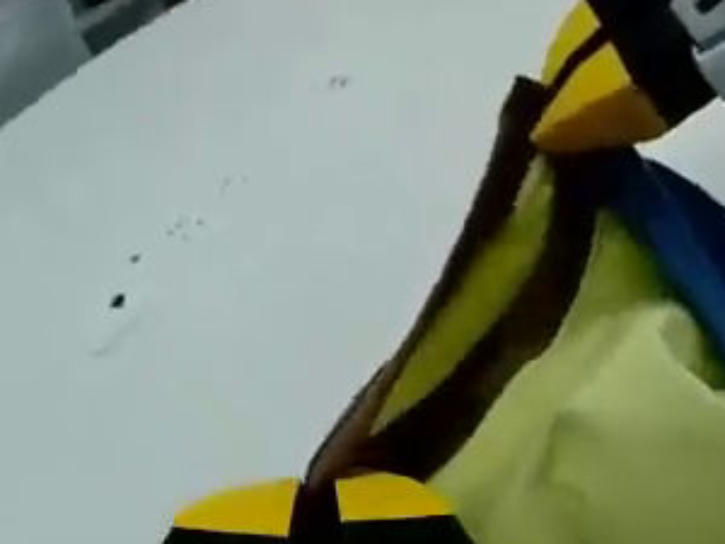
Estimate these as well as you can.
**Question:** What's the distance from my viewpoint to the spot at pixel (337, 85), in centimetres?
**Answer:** Looks like 36.7 centimetres.

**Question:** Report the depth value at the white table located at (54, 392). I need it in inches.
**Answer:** Around 8.6 inches.

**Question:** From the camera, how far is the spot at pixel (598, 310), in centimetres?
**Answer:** I'd estimate 14.8 centimetres.

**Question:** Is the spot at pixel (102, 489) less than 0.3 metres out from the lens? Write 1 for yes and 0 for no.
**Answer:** 1

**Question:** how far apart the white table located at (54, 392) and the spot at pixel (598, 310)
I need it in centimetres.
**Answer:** They're about 24.2 centimetres apart.

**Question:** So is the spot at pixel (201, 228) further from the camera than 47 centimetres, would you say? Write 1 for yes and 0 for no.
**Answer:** 0

